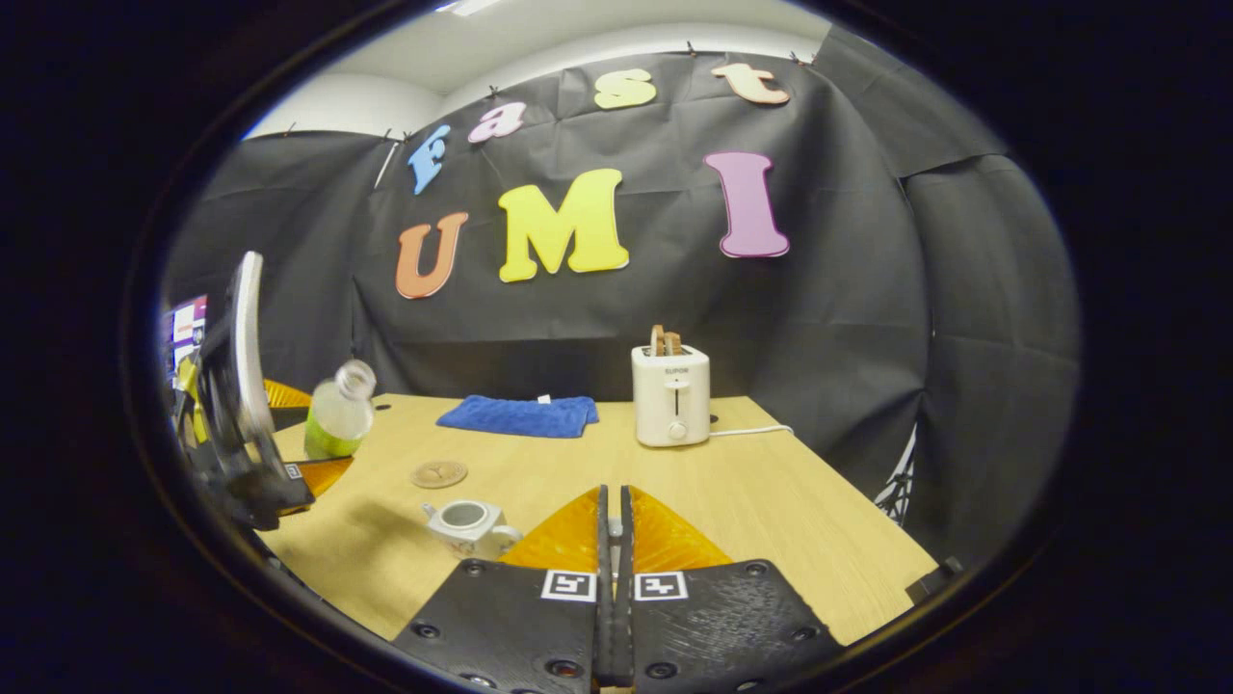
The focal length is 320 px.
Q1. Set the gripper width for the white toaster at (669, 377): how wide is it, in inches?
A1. I'd estimate 4.8 inches.

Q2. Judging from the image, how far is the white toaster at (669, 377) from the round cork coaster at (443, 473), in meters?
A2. About 0.397 meters apart.

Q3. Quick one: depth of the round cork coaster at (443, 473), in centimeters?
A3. The round cork coaster at (443, 473) sits about 42.1 centimeters away.

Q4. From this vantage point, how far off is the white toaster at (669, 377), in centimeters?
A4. 48.7 centimeters.

